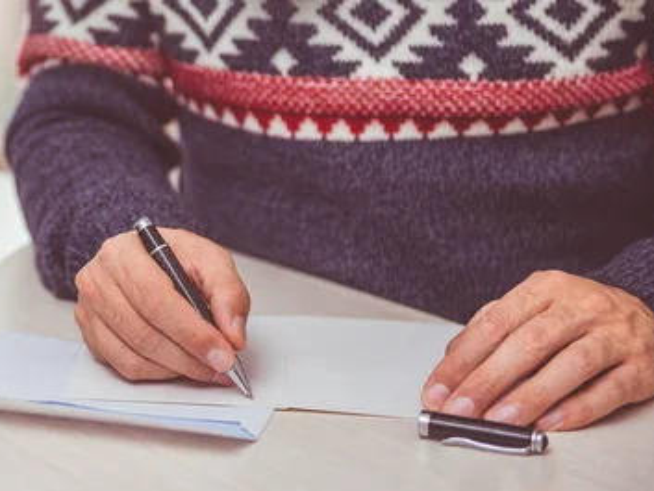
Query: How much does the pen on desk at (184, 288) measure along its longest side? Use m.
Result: 0.14 m
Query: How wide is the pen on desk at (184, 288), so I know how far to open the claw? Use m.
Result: 0.01 m
